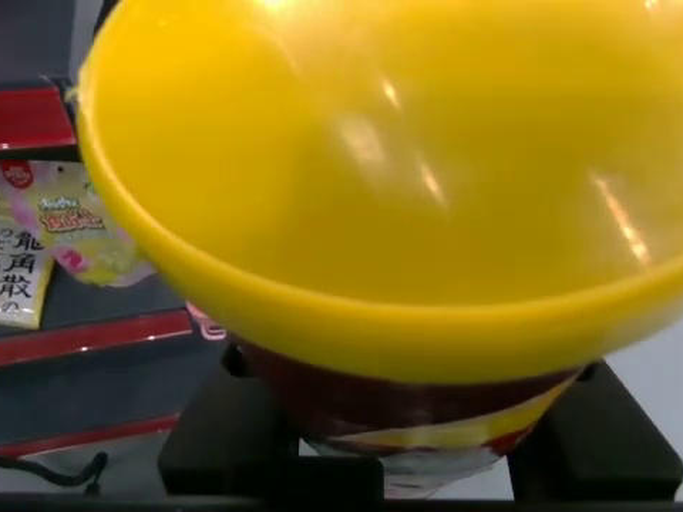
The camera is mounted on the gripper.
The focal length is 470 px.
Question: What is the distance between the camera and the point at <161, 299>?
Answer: 70.0 cm

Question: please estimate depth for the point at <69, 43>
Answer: 35.2 cm

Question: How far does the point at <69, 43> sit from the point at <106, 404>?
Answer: 85.7 cm

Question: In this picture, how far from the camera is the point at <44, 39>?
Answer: 35.1 cm

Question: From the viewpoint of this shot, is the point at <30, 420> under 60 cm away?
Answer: No

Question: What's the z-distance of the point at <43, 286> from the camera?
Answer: 68.3 cm

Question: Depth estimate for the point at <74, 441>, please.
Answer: 97.9 cm

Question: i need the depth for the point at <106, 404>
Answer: 100.1 cm

